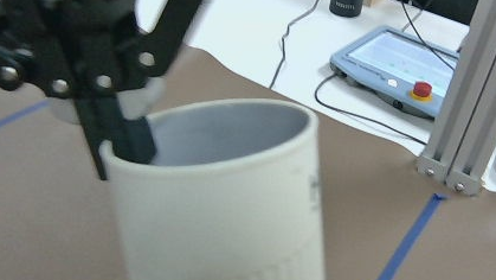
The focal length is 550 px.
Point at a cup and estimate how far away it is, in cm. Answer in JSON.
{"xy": [221, 229], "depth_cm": 16.9}
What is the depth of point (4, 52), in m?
0.187
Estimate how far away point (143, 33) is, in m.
0.180
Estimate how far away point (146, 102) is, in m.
0.191
